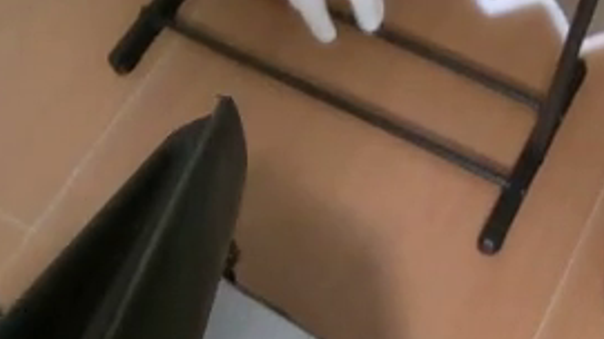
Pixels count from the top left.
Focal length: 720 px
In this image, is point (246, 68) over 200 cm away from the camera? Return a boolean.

false

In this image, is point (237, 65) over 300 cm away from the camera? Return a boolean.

false

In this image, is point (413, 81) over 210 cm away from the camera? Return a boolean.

false

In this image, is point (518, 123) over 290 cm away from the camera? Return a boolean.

false

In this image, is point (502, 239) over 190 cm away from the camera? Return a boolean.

false

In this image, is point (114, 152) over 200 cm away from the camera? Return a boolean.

false

